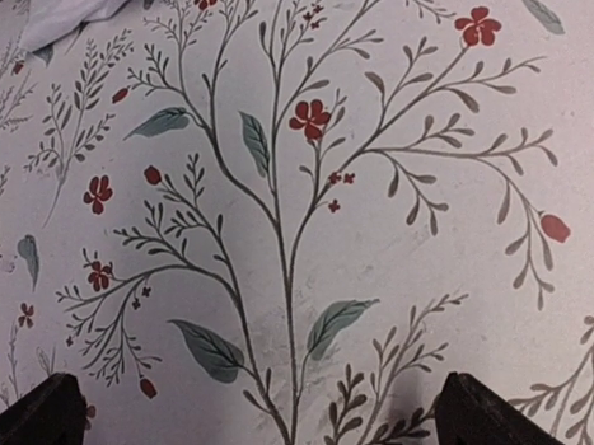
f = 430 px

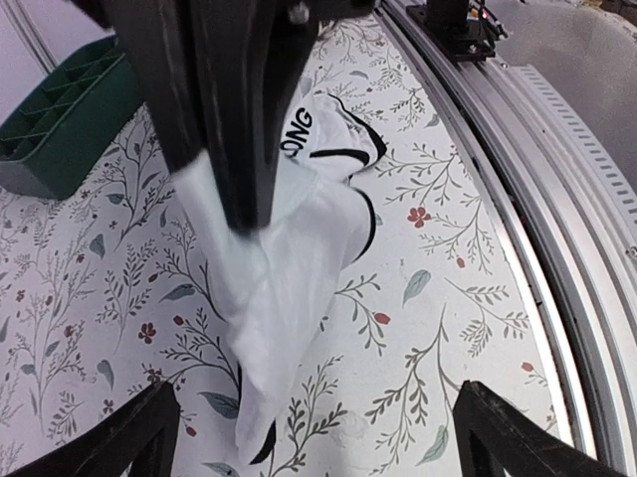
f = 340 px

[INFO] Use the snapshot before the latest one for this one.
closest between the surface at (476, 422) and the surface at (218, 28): the surface at (476, 422)
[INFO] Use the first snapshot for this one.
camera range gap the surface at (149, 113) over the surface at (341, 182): 1.2 inches
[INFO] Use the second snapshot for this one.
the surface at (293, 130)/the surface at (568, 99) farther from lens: the surface at (568, 99)
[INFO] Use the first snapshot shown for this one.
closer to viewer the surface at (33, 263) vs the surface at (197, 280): the surface at (197, 280)
